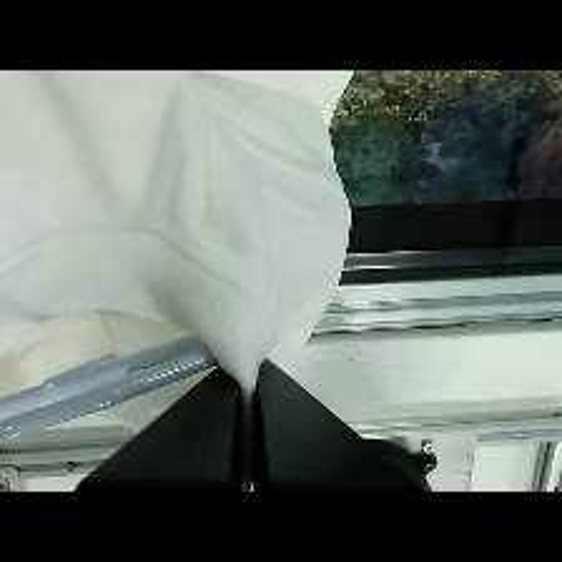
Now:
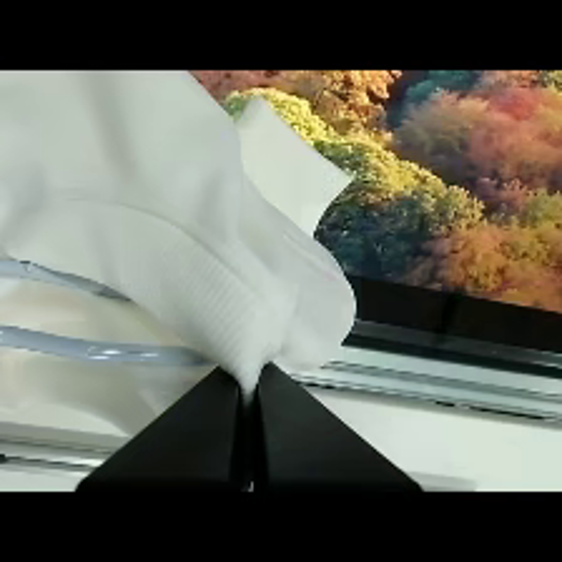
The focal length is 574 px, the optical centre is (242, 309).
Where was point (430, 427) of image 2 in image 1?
[509, 351]
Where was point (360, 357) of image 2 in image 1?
[416, 291]
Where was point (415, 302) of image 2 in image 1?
[468, 218]
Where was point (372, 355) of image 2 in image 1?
[430, 286]
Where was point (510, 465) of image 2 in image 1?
out of view
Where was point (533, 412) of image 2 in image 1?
out of view
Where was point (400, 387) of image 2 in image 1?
[467, 314]
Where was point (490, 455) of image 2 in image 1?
out of view
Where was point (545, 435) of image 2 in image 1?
out of view
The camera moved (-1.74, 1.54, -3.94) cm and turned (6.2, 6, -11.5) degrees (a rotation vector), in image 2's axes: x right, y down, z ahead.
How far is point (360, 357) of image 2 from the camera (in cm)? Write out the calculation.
Same point in image 1: (416, 291)
Lens distortion: small
With the camera's turn undone = (416, 291) rotated by (-6.2, -6, 11.5) degrees = (347, 381)
Disparity in y = 381 - 357 = 24 px
Pixels from centre = 381 - 309 = 72 px
Depth = (focal length * move down - pixels from centre * move ahead) / disparity = (574 * 1.54 - 72 * (-3.94)) / 24 = (883.96 - (-283.68)) / 24 = 1167.64 / 24 = 48.7 cm
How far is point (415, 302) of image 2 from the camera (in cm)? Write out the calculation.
Same point in image 1: (468, 218)
Lens distortion: small
With the camera's turn undone = (468, 218) rotated by (-6.2, -6, 11.5) degrees = (407, 321)
Disparity in y = 321 - 302 = 19 px
Pixels from centre = 321 - 309 = 12 px
Depth = (focal length * move down - pixels from centre * move ahead) / disparity = (574 * 1.54 - 12 * (-3.94)) / 19 = (883.96 - (-47.28)) / 19 = 931.24 / 19 = 49.0 cm
